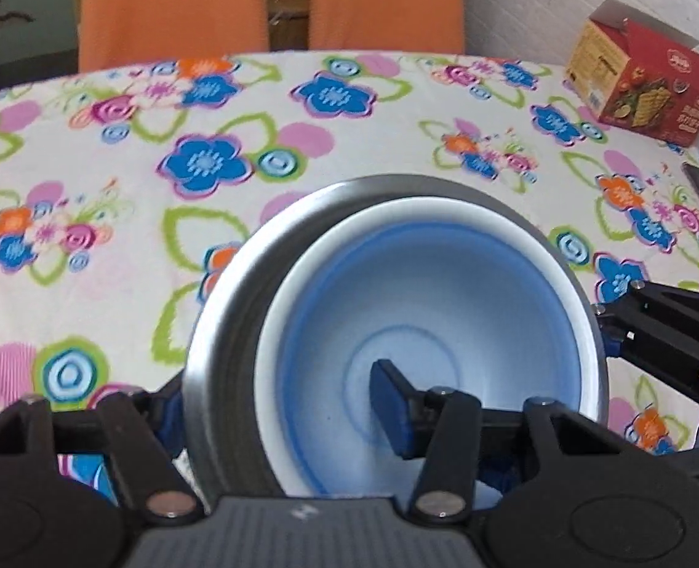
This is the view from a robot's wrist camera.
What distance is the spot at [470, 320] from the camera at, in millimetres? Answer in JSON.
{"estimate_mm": 165}
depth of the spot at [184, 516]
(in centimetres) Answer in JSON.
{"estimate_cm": 6}
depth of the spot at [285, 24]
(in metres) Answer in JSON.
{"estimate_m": 1.00}
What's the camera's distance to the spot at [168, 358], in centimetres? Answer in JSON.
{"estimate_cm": 26}
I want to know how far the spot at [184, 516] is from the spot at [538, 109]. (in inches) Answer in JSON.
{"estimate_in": 23}
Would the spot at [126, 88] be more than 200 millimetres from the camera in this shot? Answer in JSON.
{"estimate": true}
